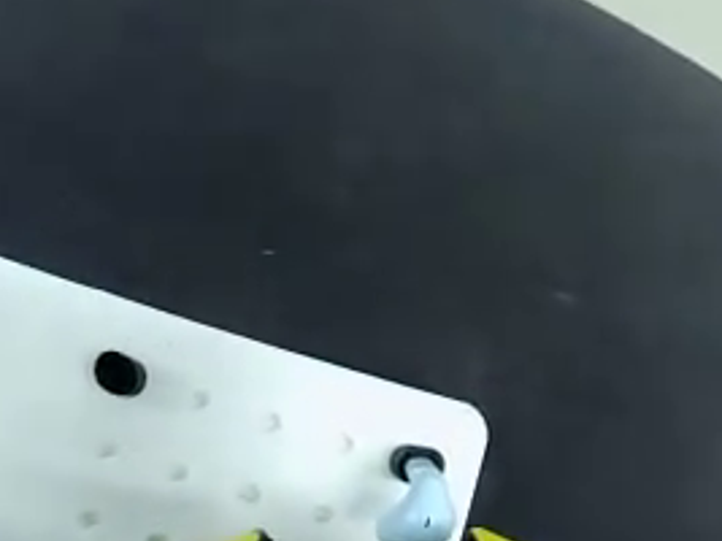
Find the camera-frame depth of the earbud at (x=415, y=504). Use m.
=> 0.116 meters
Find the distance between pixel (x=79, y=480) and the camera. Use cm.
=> 13.1 centimeters
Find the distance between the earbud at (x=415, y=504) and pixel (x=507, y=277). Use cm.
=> 8.1 centimeters
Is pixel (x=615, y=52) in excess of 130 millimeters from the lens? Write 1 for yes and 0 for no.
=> 1
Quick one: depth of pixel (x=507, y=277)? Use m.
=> 0.171 meters
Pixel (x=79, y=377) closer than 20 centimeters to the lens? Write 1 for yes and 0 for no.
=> 1
